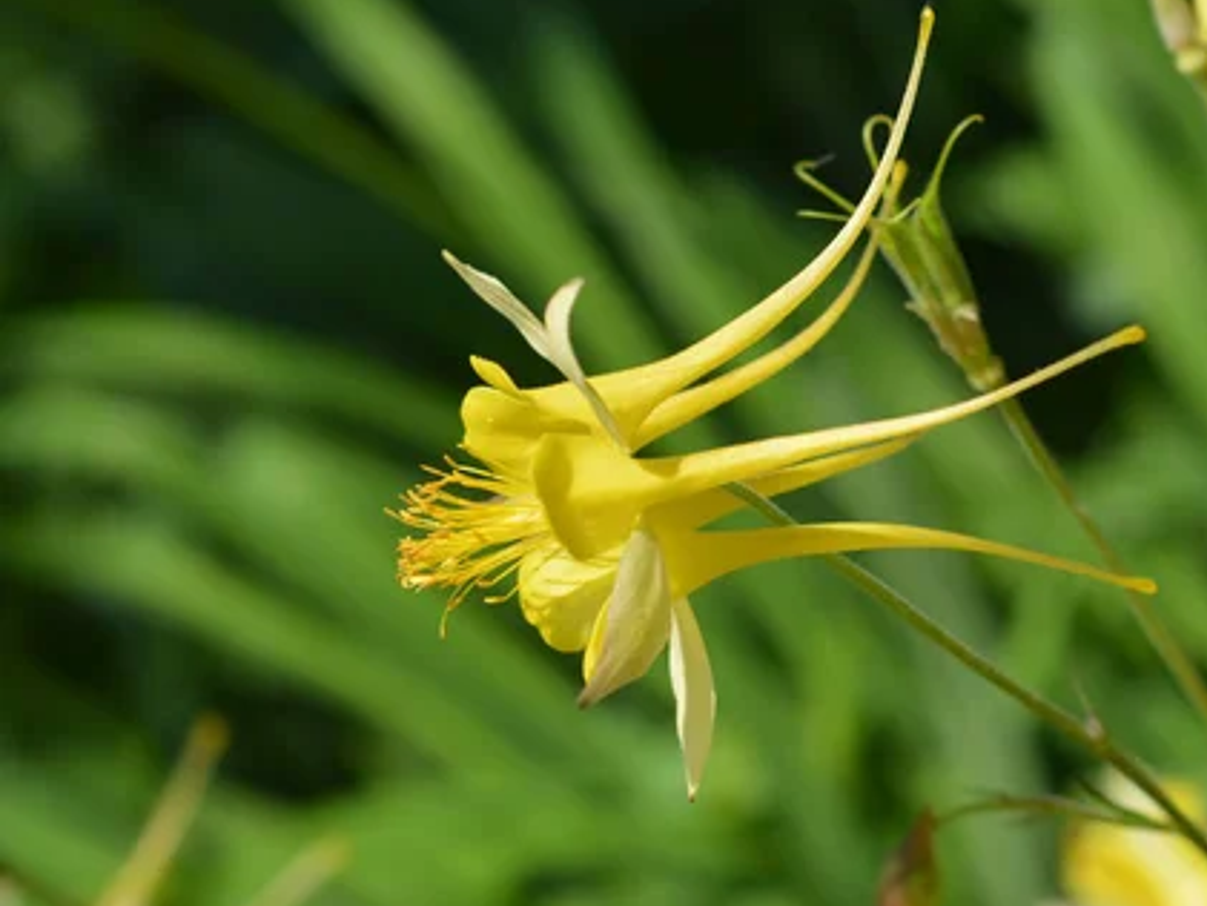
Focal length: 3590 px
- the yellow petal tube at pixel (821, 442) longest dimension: 43 mm
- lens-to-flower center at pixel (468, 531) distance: 317 mm
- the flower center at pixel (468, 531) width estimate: 13 mm
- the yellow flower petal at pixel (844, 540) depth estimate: 283 mm
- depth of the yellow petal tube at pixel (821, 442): 281 mm
